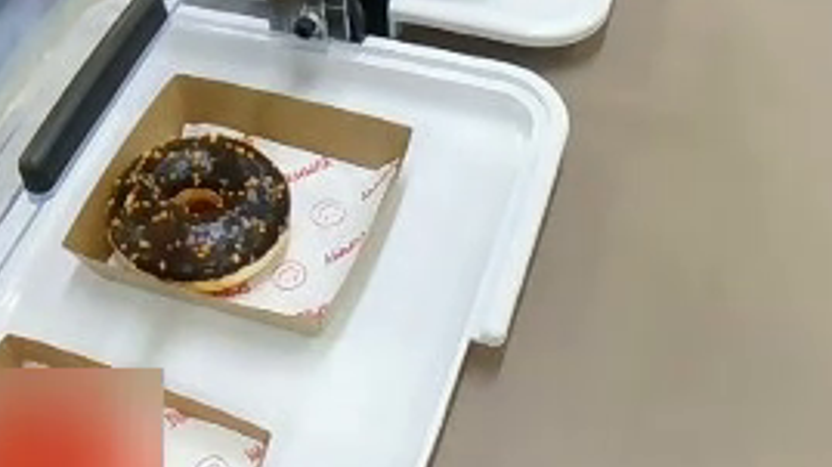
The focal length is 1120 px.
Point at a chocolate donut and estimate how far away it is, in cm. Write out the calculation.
Location: (199, 221)
Edge pixels: (109, 214), (289, 214)
Span in the image = 289 − 109 = 180 px
True span ≈ 9.0 cm
Depth = focal length × true span ÷ span in the image = 1120 × 9.0 ÷ 180 = 56.0 cm
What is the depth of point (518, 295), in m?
0.55
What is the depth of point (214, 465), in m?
0.48
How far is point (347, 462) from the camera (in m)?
0.49
